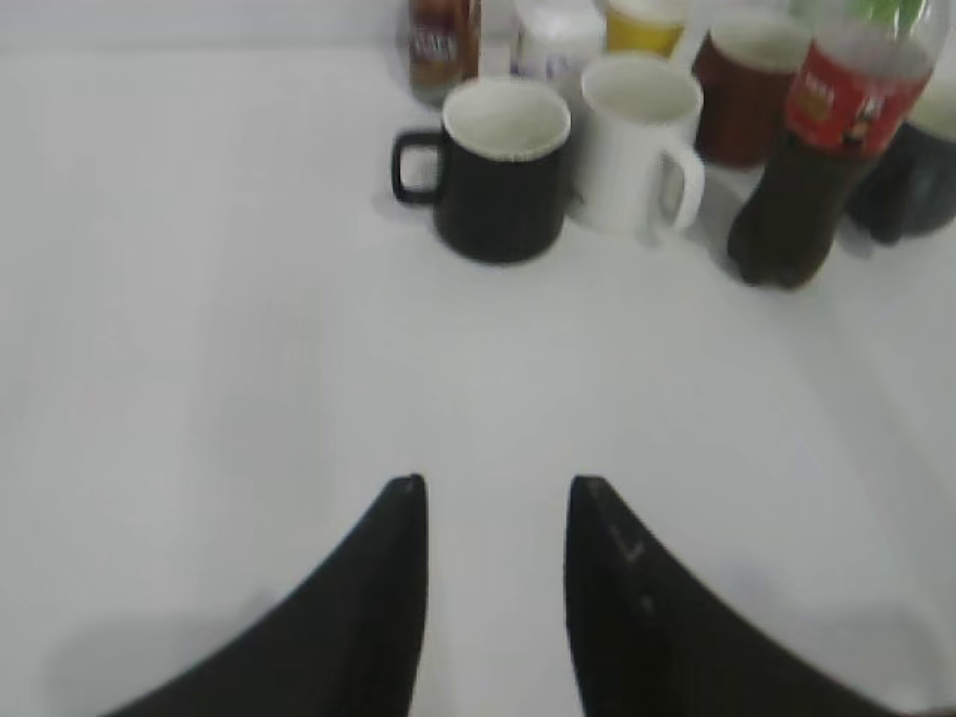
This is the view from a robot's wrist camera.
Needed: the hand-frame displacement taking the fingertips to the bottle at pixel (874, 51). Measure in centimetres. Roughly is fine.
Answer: 19 to the right, 7 up, 30 forward
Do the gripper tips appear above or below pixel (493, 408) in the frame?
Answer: below
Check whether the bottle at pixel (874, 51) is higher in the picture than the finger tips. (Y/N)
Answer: Y
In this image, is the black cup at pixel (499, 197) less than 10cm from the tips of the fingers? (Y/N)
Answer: N
